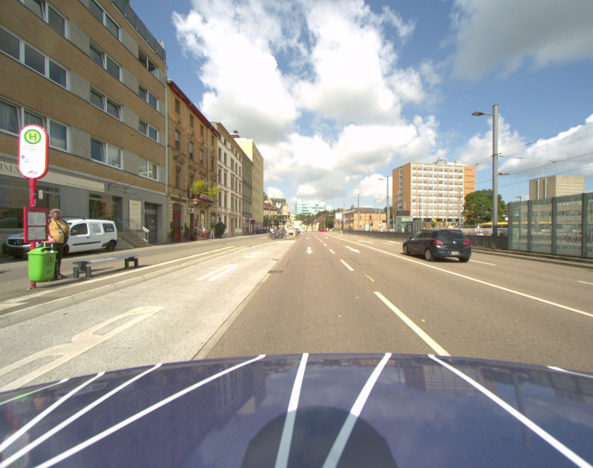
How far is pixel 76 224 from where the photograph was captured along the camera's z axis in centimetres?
1202

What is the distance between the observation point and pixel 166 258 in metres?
12.3

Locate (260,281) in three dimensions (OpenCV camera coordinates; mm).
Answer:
(-1163, 1513, 7957)

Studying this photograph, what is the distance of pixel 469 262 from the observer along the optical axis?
29.0ft

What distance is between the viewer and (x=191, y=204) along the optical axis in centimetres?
2733

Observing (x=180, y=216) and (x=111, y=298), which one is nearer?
(x=111, y=298)

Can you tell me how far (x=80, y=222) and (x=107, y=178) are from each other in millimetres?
5456

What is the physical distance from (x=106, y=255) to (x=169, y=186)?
11.8 metres

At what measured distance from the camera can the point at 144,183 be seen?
66.1ft

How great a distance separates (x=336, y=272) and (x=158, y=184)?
1946 centimetres

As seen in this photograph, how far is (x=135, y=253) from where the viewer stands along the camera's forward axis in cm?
1434

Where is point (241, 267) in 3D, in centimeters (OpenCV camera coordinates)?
(-228, 139, 1023)

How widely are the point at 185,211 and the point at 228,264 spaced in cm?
1832

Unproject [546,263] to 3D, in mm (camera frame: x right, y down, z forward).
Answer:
(11221, 1330, 10542)

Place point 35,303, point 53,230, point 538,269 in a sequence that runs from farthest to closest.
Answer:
point 538,269 > point 53,230 > point 35,303

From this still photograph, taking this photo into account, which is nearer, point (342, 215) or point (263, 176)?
point (263, 176)

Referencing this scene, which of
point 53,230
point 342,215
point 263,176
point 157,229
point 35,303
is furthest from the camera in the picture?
point 342,215

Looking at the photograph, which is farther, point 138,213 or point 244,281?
point 138,213

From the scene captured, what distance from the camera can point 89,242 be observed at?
12.5 metres

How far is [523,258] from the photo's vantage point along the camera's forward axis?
12.1 m

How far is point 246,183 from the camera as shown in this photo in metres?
52.8

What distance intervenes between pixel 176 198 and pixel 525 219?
26.8 meters

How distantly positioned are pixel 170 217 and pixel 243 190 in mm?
28945
